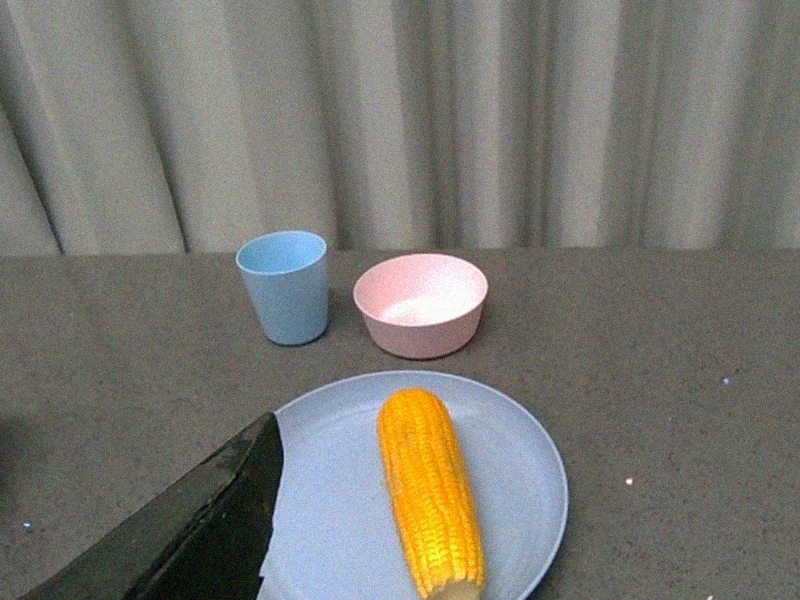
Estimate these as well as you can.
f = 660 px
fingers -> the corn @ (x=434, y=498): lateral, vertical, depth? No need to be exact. Left: 4 centimetres, down: 22 centimetres, forward: 19 centimetres
